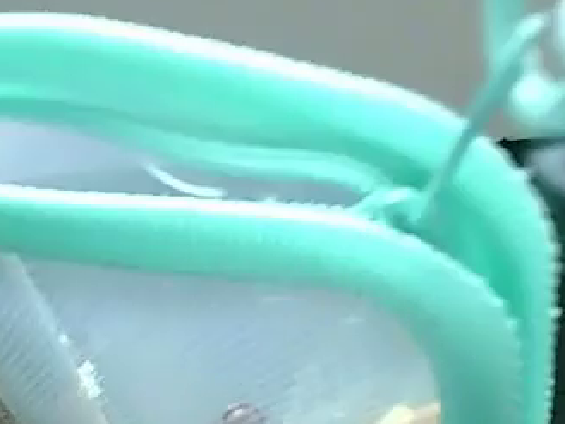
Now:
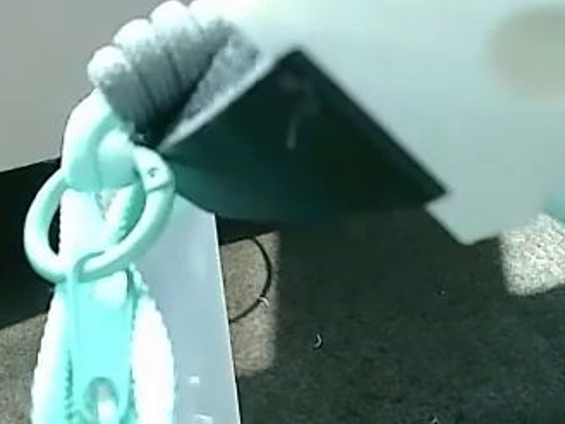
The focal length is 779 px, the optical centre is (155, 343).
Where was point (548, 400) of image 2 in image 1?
out of view
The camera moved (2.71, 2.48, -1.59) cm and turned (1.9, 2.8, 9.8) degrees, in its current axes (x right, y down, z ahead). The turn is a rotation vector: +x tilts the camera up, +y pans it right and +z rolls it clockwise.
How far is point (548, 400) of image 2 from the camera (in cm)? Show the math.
In image 1: out of view, so can't triangulate
Estimated depth: about 35.4 cm
